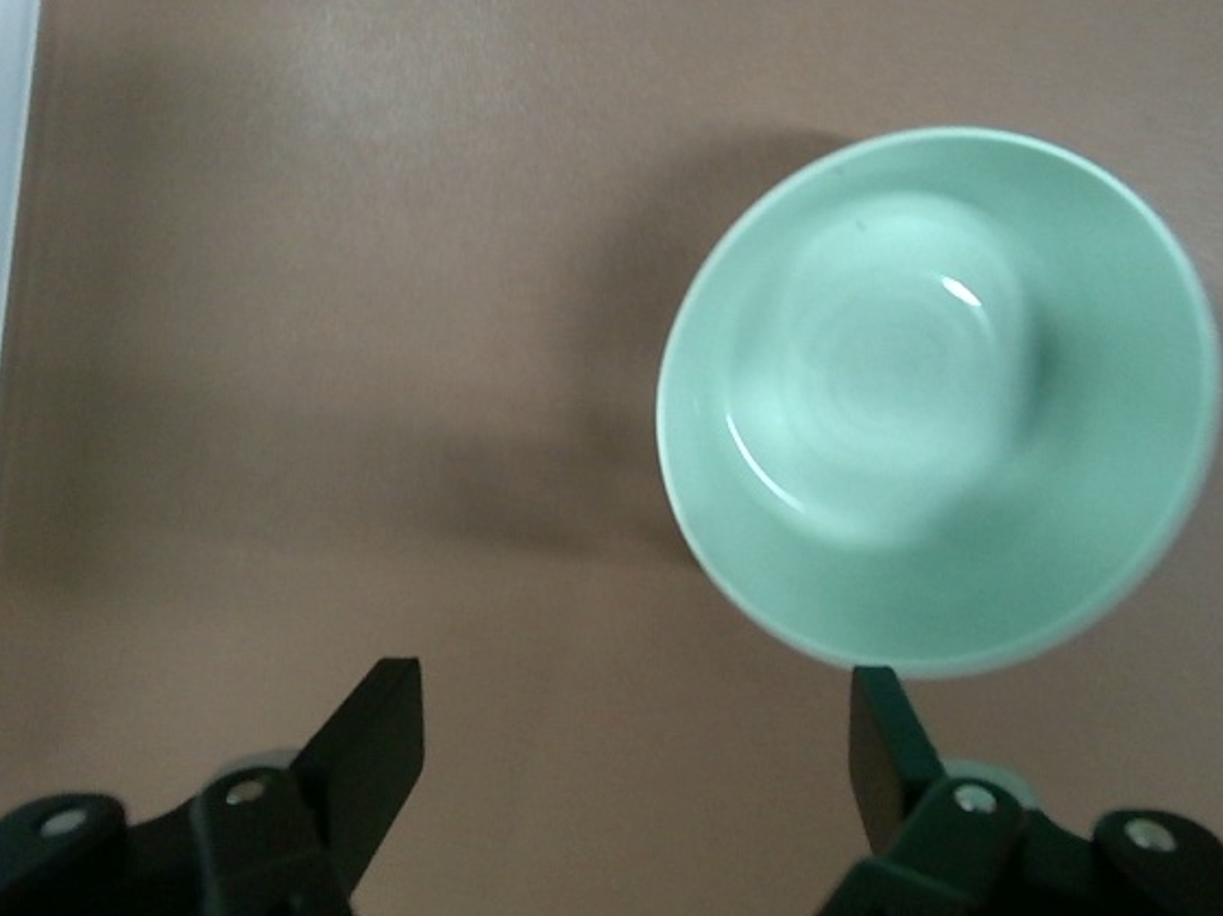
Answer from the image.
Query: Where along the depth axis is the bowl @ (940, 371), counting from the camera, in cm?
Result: 21.8
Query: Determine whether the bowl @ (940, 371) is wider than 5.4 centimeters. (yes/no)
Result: Yes.
